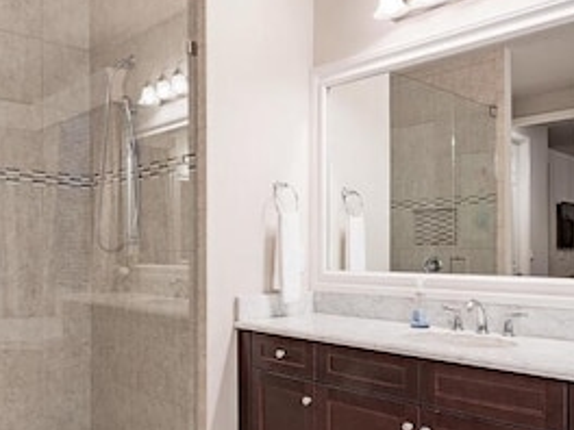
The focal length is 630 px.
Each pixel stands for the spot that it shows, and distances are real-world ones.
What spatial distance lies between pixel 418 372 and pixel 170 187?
1.26 metres

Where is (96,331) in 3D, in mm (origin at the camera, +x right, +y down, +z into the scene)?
(-816, 497, 2569)

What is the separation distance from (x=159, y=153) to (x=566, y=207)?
1.58 m

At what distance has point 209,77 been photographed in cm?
270

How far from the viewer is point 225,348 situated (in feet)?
8.87

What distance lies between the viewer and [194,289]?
2.69m

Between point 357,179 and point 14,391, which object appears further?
point 357,179

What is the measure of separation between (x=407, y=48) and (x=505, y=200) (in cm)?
77

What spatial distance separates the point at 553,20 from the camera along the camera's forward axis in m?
2.44

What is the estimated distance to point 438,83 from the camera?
9.14 ft

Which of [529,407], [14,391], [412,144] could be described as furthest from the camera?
[412,144]

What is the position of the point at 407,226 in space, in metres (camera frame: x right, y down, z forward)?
(0.50, 0.06, 2.84)

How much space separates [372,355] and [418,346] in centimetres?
18

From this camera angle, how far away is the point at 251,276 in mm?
2824

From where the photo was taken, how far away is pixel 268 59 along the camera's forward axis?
2.96 meters

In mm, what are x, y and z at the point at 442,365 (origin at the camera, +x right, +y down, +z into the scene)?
(474, 482, 2054)

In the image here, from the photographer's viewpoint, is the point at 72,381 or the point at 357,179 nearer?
the point at 72,381

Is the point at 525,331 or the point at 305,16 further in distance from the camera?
the point at 305,16

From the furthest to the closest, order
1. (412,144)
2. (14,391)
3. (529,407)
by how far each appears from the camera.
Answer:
(412,144) > (14,391) > (529,407)

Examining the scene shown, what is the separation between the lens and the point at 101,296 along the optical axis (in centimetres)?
257

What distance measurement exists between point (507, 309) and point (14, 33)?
2.19 m

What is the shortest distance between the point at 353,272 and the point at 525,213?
788 millimetres

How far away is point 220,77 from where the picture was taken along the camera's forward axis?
2.74 m
